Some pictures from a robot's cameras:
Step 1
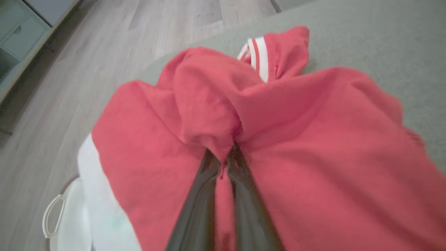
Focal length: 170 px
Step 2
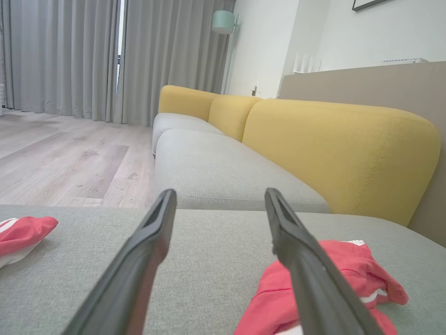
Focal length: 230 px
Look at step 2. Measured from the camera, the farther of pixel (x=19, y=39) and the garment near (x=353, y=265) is pixel (x=19, y=39).
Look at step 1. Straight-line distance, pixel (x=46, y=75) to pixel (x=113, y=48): sixty-eight centimetres.
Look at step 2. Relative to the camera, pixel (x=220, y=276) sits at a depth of twenty-seven centimetres.
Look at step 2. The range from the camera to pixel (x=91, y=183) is one hundred thirty centimetres.
